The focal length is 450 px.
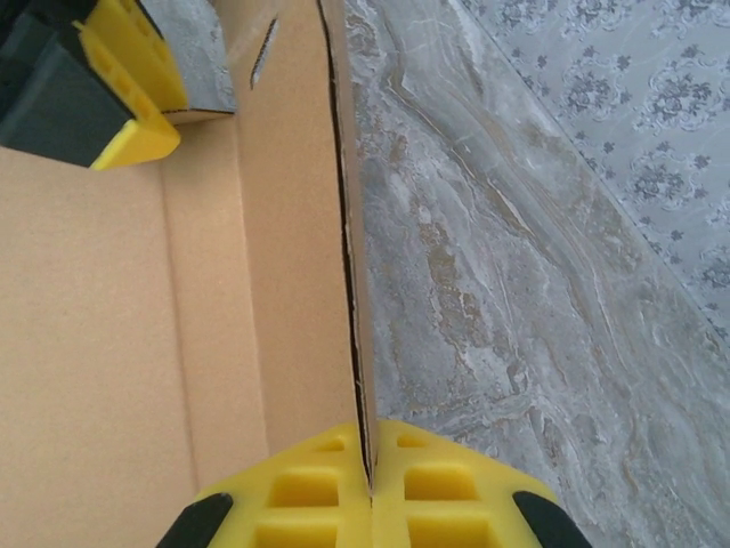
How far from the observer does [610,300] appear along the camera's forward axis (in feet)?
1.442

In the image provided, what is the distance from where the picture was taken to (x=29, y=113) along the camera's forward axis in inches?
6.97

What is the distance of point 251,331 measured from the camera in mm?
266

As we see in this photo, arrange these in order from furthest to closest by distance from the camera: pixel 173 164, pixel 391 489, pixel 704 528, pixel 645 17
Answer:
pixel 704 528, pixel 645 17, pixel 173 164, pixel 391 489

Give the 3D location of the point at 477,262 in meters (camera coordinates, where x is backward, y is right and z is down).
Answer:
(-0.412, 0.102, -0.012)

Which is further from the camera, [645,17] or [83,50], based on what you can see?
[645,17]

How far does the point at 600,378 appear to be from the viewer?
1.361ft

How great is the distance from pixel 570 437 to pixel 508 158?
0.272m

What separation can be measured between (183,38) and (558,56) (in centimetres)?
36.7

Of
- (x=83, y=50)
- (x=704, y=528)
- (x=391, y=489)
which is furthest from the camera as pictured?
(x=704, y=528)

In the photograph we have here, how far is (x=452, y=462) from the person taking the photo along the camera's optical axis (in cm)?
7.2

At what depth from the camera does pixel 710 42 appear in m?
0.353

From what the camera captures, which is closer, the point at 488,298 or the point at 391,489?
the point at 391,489

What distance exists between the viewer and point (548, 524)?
56 millimetres

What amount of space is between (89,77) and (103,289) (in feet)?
0.419

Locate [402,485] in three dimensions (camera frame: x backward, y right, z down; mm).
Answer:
(-67, 5, 32)

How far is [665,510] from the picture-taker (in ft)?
1.308

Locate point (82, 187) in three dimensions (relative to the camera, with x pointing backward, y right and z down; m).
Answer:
(-0.250, -0.161, -0.049)

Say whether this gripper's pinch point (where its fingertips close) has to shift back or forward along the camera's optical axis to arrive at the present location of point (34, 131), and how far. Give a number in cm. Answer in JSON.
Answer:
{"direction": "forward", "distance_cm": 9.0}

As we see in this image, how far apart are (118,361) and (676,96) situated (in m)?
0.488

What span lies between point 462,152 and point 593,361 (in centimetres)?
23.5

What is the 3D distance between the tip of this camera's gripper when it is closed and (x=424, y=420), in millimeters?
287

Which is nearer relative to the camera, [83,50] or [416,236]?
[83,50]

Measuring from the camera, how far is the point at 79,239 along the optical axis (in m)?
0.250

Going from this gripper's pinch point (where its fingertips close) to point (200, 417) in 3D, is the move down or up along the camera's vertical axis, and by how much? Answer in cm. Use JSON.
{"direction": "down", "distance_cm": 4.9}

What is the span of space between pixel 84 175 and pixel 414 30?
14.00 inches

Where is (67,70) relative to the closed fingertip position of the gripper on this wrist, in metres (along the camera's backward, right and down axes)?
(-0.074, -0.115, -0.113)
